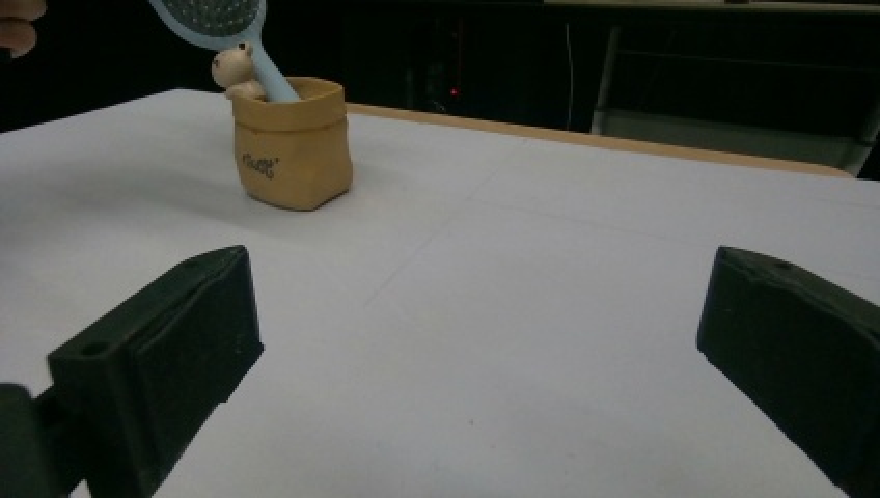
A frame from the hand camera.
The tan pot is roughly 3.0 inches across.
